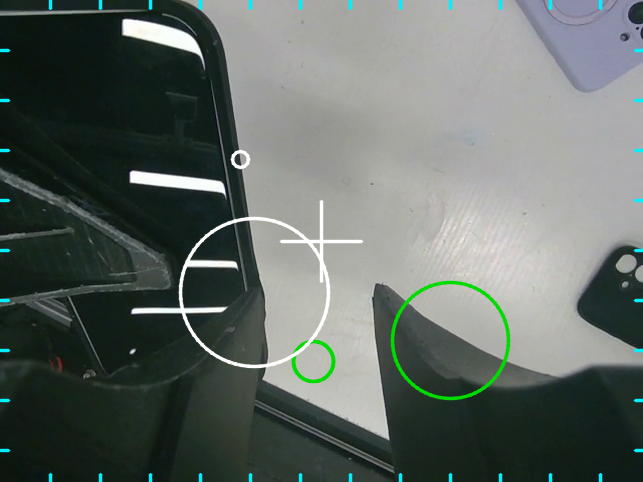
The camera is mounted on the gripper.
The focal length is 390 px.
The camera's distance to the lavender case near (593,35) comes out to 31.3 cm.
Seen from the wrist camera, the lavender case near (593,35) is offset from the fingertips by 21.9 cm to the right.
